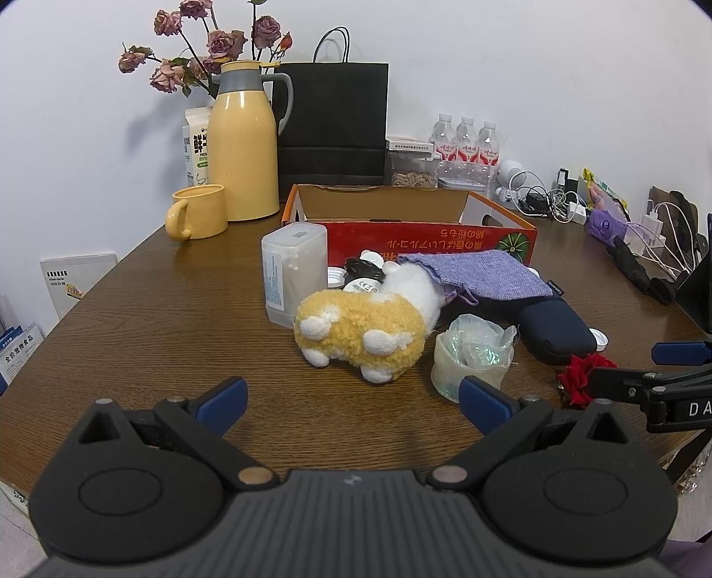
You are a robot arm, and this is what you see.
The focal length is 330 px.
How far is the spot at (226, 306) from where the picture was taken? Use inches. 13.3 in
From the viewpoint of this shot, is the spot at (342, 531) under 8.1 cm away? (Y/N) Y
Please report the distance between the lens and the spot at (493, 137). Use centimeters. 75.1 cm
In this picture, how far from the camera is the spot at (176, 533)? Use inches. 1.5 in
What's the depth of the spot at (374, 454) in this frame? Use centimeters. 19.3 cm
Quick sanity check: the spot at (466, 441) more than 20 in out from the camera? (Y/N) N
